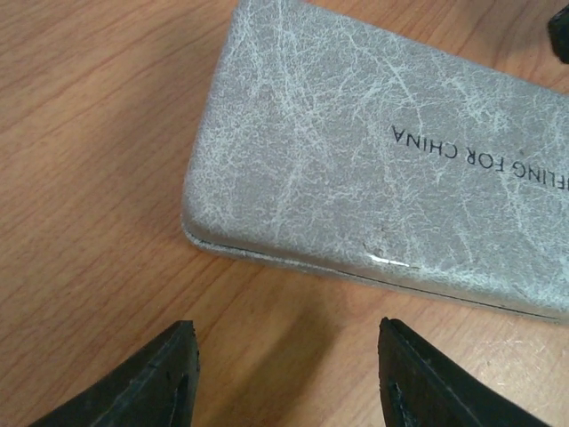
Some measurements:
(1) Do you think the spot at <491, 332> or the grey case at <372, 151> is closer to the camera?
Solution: For the spot at <491, 332> versus the grey case at <372, 151>, closer to the camera is the grey case at <372, 151>.
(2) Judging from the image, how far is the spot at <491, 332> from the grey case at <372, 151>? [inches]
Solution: From the spot at <491, 332> to the grey case at <372, 151> it is 3.3 inches.
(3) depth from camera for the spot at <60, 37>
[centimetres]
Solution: The depth of the spot at <60, 37> is 10.7 centimetres.
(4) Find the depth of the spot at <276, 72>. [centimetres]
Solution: The spot at <276, 72> sits 8.5 centimetres from the camera.
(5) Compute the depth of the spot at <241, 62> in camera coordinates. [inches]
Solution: In camera coordinates, the spot at <241, 62> has a depth of 3.3 inches.
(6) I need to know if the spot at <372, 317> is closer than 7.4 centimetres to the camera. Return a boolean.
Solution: False
